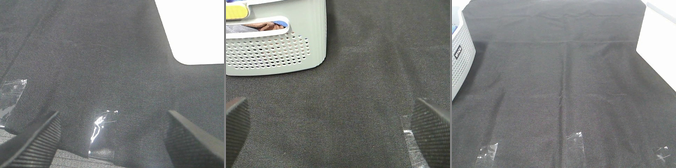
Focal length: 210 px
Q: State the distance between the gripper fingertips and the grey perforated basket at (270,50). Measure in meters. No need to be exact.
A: 0.28 meters
